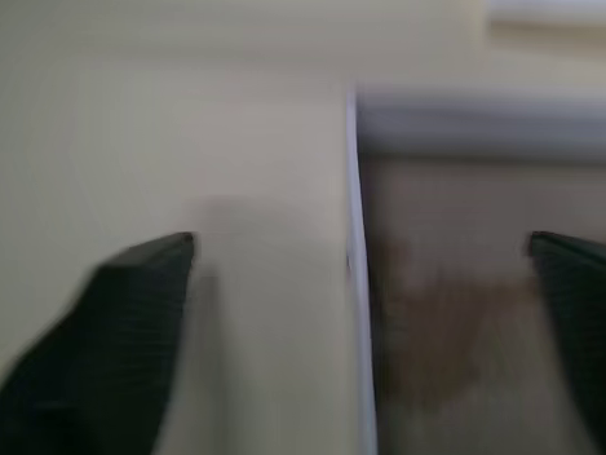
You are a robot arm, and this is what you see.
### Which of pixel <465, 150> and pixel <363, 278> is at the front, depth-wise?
pixel <363, 278>

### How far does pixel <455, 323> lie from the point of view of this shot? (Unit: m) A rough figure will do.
0.11 meters

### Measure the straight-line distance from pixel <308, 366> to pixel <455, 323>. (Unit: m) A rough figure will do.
0.03 meters

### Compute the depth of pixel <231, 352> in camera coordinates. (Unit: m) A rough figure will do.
0.10 meters

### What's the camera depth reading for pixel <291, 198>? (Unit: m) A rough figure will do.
0.12 meters

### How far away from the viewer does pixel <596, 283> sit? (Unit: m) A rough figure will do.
0.07 meters

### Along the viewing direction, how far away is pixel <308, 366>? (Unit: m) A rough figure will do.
0.10 meters

